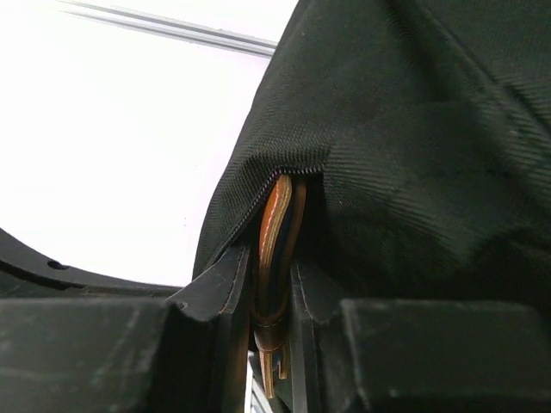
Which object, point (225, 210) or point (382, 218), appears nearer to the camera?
point (382, 218)

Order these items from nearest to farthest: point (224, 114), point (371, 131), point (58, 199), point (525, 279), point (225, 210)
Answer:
point (525, 279), point (371, 131), point (225, 210), point (58, 199), point (224, 114)

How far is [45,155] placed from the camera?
650 millimetres

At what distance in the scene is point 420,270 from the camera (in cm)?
8.8

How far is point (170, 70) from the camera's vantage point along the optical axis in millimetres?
740

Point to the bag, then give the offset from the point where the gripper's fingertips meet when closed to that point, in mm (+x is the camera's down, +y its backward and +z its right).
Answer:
[414,129], offset (-38, 60, 40)

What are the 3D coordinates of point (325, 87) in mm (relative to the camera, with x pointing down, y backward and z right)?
(-39, -110, 16)

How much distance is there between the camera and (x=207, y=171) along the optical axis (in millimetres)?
725

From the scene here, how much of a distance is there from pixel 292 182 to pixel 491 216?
54mm

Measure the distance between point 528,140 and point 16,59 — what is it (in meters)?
0.862

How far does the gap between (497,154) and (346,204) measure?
0.129 feet

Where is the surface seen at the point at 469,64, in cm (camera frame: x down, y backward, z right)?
(-3.7, -8.6, 5.0)

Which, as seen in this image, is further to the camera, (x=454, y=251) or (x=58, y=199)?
(x=58, y=199)

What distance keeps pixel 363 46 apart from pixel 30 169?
73.1 cm

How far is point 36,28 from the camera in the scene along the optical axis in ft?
2.221

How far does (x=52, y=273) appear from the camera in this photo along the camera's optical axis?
149 millimetres

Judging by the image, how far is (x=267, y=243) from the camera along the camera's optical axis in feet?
0.351

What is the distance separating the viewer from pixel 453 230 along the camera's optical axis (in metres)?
0.078
